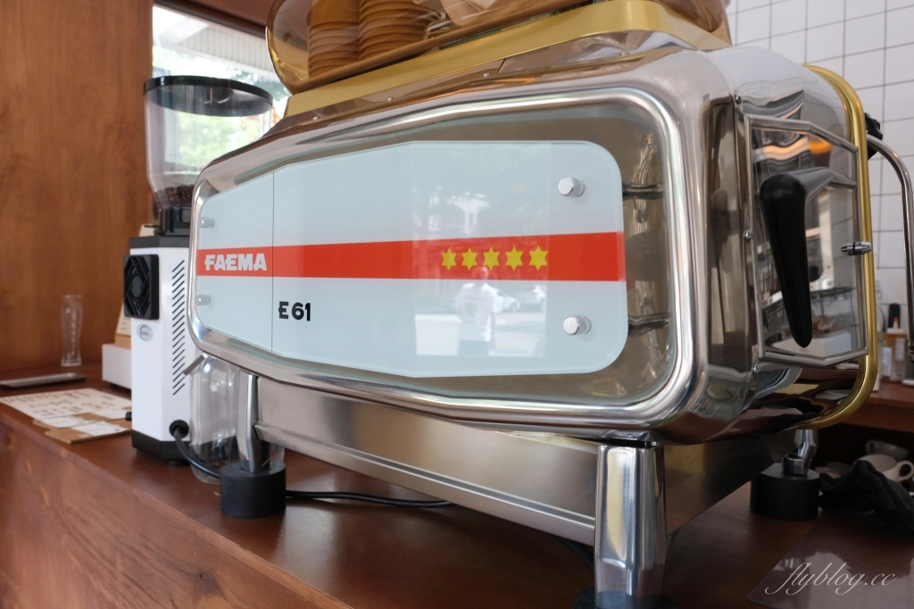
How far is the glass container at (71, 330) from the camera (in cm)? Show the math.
Opposite edges: (71, 294), (71, 366)
Actual size ≈ 23.5 cm
Size in the image = 366 − 294 = 72 px
Focal length ≈ 610 px
Distance from the camera = focal length × actual size ÷ size in the image = 610 × 23.5 ÷ 72 = 199.1 cm
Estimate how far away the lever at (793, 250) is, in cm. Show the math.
Opposite edges: (844, 175), (796, 343)
Actual size ≈ 11.5 cm
Size in the image = √((844 − 796)² + (343 − 175)²) = 175 px
Distance from the camera = focal length × actual size ÷ size in the image = 610 × 11.5 ÷ 175 = 40.1 cm
